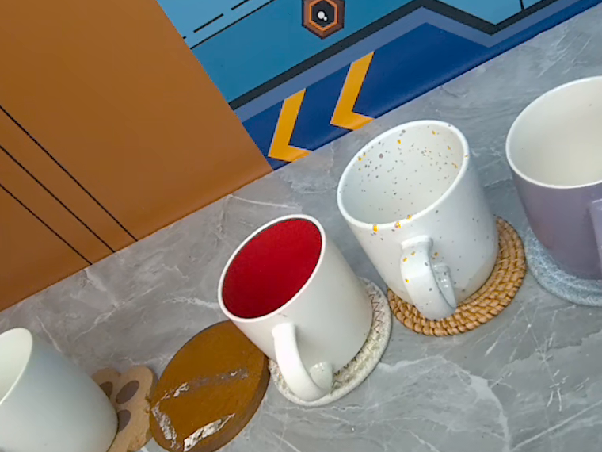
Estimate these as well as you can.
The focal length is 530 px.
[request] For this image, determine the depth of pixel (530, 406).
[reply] I'd estimate 29.5 centimetres.
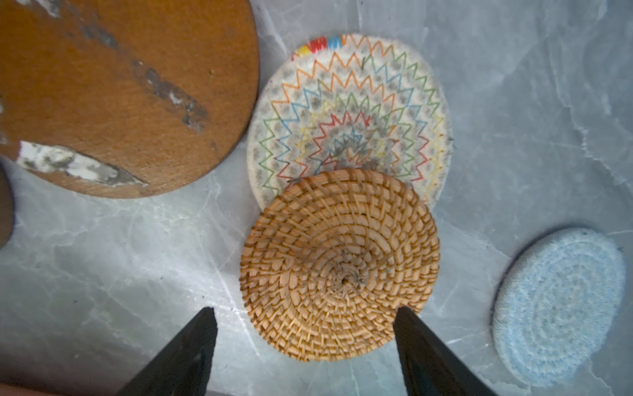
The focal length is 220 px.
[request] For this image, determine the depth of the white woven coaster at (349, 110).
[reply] I'd estimate 10.7 centimetres.
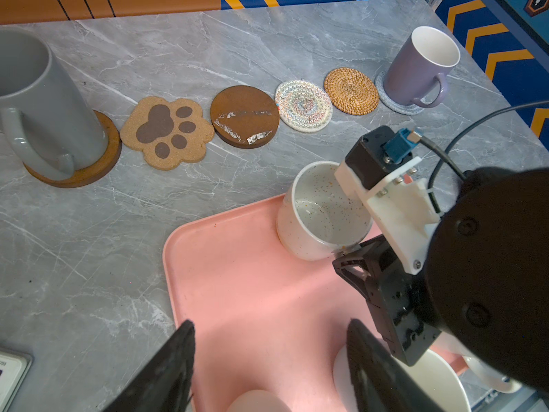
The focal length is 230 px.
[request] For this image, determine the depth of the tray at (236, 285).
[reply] I'd estimate 28.3 centimetres.
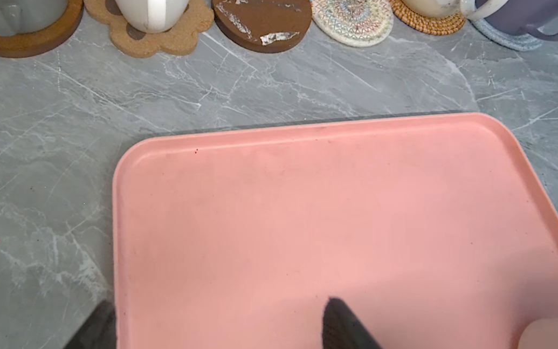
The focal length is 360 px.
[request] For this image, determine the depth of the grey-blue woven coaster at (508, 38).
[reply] I'd estimate 46.5 centimetres.
